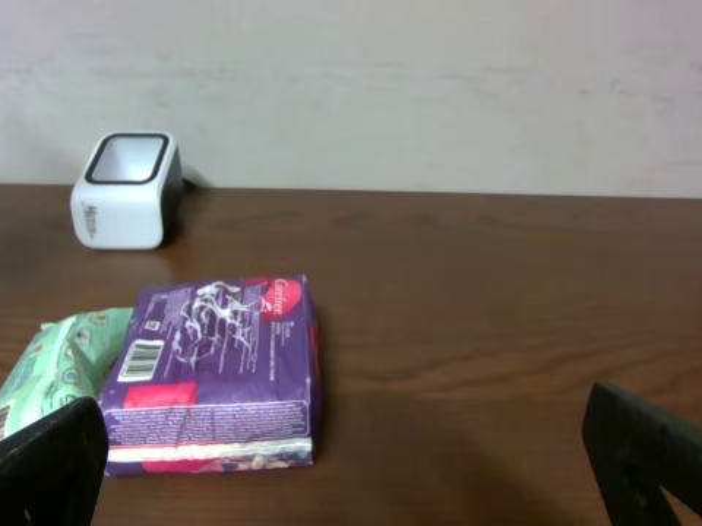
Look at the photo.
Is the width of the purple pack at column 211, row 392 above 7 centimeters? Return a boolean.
true
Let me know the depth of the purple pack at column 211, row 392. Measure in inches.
roughly 9.7 inches
